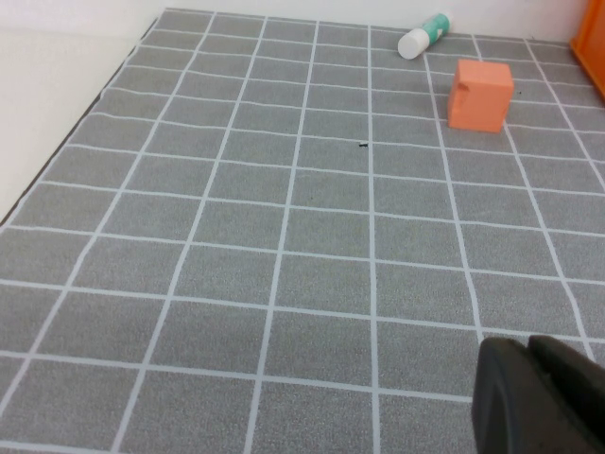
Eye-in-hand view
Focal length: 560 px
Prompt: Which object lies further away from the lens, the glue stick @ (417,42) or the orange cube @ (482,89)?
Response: the glue stick

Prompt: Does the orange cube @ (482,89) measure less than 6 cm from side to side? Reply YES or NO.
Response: YES

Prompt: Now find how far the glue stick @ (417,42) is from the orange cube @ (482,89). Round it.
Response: 13 cm

